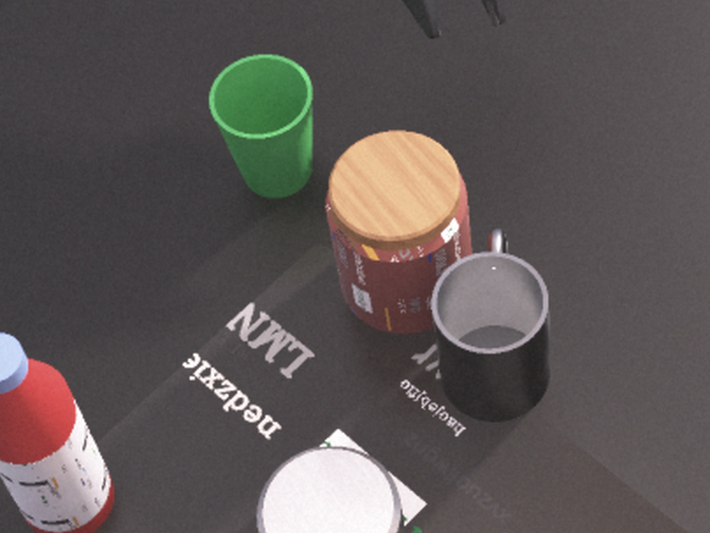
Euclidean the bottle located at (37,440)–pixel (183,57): 38.6 cm.
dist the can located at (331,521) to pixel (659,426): 21.3 cm.
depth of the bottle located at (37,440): 106.8 cm.
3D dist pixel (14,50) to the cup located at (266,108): 21.3 cm.
